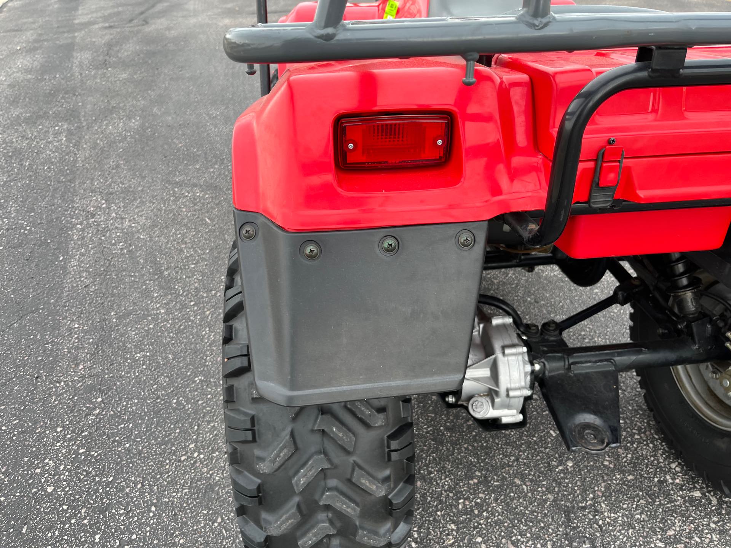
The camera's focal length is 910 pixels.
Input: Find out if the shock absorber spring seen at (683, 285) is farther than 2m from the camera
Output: No.
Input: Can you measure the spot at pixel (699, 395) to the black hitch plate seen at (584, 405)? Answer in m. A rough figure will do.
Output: My estimate is 0.2m.
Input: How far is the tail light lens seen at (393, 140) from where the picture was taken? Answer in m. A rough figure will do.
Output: The tail light lens seen at (393, 140) sits about 1.0m away.
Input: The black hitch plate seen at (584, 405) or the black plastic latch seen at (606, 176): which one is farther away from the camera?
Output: I think the black hitch plate.
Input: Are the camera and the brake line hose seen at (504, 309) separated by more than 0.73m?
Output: Yes.
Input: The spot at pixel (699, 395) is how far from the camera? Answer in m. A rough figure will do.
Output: 1.4m or so.
